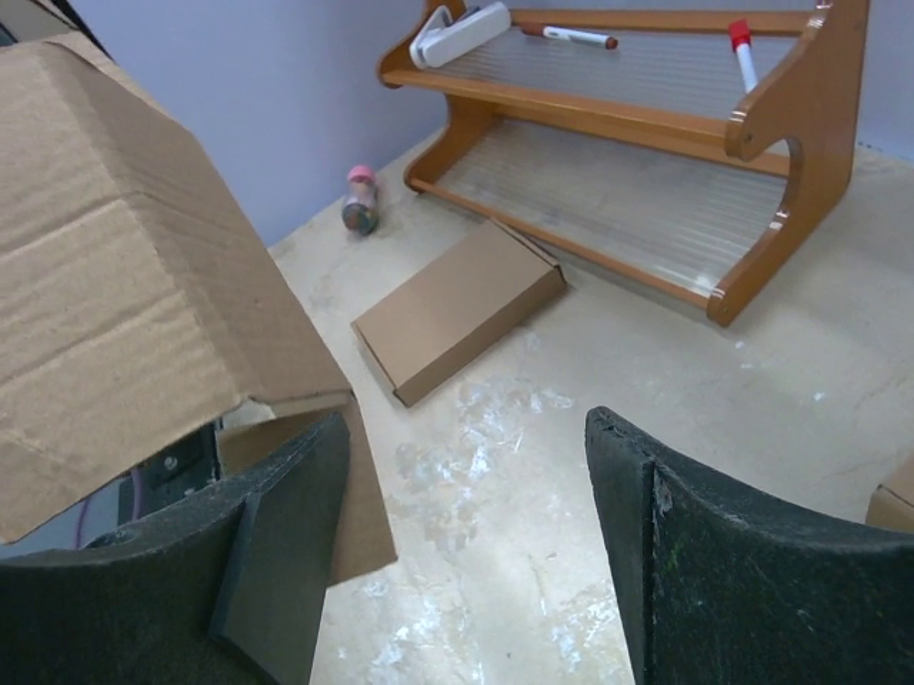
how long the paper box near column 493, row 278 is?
0.204 m.
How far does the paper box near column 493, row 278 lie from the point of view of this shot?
0.575 m.
